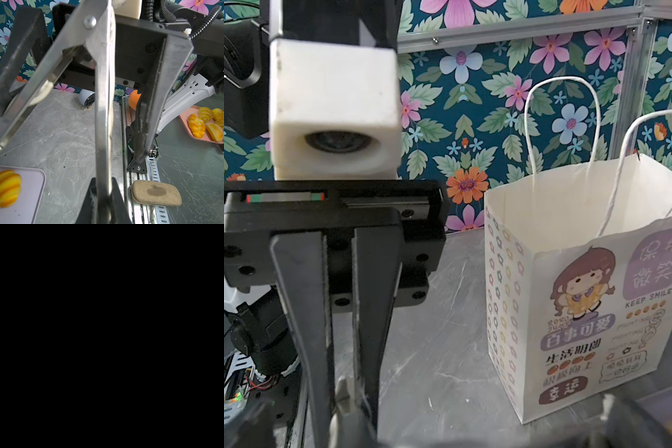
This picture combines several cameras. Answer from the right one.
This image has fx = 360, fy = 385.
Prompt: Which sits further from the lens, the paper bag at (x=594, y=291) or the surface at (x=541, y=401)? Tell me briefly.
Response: I think the surface at (x=541, y=401).

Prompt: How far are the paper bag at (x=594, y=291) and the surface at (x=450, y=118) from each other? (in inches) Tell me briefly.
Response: They're about 19.7 inches apart.

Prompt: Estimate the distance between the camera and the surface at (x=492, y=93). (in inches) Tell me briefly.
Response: Close to 29.8 inches.

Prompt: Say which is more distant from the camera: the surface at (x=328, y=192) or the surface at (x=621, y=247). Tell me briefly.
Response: the surface at (x=621, y=247)

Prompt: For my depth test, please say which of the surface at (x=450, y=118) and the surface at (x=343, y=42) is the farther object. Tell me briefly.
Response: That's the surface at (x=450, y=118).

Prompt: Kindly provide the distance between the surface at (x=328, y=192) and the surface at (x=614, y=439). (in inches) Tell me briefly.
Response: About 5.0 inches apart.

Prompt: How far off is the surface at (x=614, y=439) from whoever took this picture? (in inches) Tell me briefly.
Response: The surface at (x=614, y=439) sits about 3.5 inches away.

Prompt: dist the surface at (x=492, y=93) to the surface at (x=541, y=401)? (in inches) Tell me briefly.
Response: They're about 21.9 inches apart.

